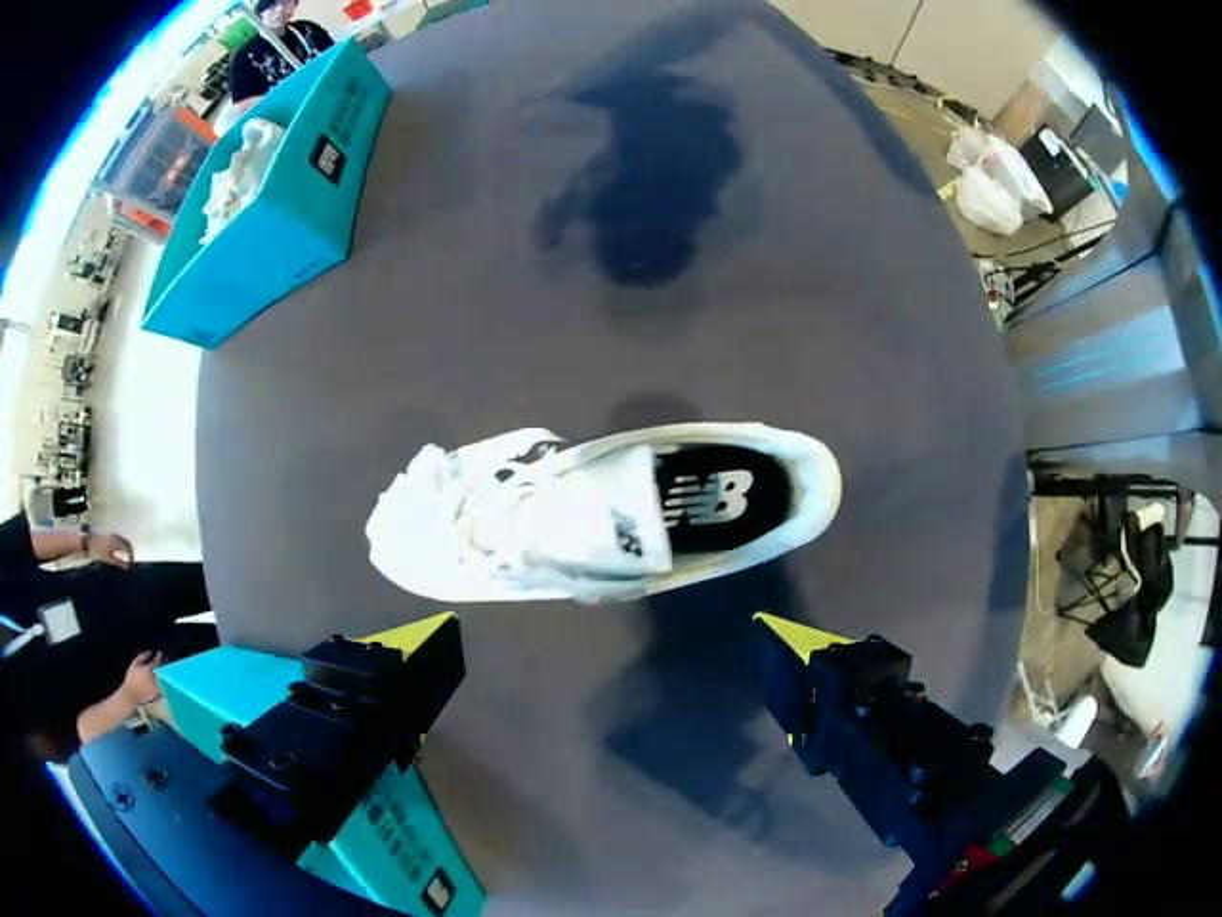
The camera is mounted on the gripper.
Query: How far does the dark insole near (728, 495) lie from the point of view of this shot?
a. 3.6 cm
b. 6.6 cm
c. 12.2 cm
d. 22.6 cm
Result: d.
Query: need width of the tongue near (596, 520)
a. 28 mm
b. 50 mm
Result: b.
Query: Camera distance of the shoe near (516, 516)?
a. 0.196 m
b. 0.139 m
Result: a.
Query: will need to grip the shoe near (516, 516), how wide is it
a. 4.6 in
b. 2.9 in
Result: b.
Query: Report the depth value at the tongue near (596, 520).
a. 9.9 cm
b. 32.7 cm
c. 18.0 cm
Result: c.
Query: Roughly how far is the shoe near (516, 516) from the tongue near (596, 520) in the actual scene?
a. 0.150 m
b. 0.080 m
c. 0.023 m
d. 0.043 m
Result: d.
